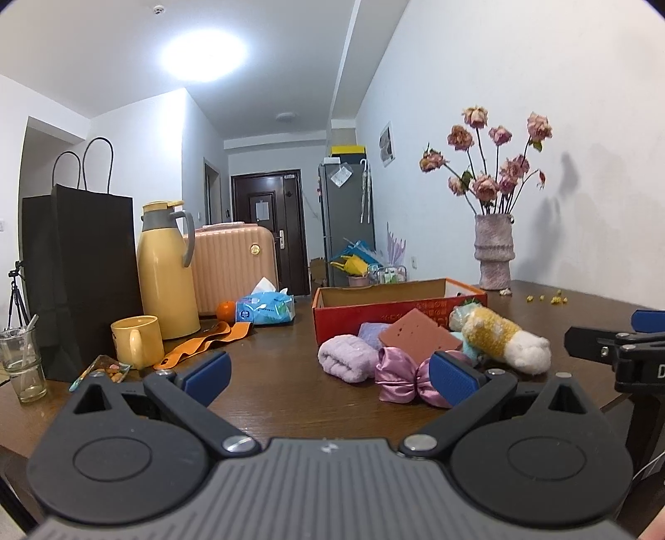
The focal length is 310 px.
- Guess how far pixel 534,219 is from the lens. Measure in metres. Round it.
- 0.91 m from the camera.
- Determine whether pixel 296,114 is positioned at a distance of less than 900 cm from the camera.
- yes
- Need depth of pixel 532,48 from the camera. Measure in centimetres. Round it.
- Depth: 66 cm.
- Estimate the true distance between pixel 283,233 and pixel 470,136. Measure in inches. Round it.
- Just about 177 in.
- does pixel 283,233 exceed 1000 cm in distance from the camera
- no
